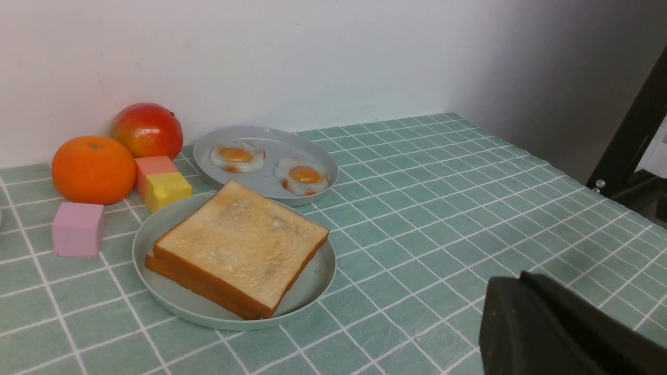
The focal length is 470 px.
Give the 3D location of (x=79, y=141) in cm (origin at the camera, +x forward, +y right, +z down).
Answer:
(47.5, -25.8, -5.2)

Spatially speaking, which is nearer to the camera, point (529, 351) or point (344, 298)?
point (529, 351)

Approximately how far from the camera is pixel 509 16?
3.013 feet

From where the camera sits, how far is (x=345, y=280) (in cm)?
49.2

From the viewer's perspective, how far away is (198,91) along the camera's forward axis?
1.970ft

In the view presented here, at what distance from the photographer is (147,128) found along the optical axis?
0.522 metres

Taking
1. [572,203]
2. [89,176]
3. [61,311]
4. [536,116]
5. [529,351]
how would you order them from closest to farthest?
[529,351] < [61,311] < [89,176] < [572,203] < [536,116]

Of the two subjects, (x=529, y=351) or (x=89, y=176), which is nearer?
(x=529, y=351)

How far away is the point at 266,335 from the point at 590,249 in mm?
506

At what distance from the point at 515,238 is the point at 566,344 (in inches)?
23.82

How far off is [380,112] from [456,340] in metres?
0.484

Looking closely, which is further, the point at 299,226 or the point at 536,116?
the point at 536,116

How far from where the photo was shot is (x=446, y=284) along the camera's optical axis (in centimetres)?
53.0

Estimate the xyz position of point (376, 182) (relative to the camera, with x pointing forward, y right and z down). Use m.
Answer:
(0.710, 0.060, -0.017)

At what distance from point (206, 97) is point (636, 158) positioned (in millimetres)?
651

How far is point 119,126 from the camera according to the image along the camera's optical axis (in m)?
0.526

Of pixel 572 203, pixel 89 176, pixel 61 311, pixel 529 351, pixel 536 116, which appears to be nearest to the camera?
pixel 529 351

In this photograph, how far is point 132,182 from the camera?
0.499 meters

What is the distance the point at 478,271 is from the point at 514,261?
2.75 inches

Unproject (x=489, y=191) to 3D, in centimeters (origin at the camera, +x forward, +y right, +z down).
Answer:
(77.1, 24.9, -0.3)

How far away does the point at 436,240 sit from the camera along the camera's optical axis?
23.86 inches

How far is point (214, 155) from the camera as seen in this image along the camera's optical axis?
612 millimetres

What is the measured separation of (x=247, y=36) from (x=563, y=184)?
0.626m
